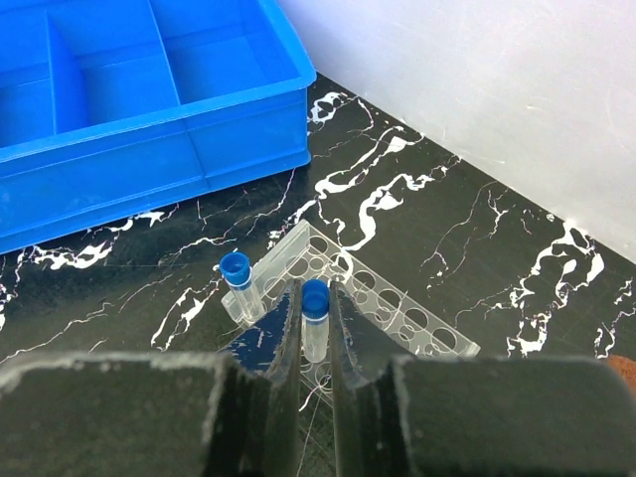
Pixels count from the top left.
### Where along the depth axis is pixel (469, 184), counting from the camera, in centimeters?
about 31.7 centimeters

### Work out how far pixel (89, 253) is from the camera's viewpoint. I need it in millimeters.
about 282 millimeters

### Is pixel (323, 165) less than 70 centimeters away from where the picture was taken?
yes

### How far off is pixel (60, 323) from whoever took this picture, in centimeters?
about 25.6 centimeters

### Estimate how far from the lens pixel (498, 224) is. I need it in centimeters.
about 29.9 centimeters

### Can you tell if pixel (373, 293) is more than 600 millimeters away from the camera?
no

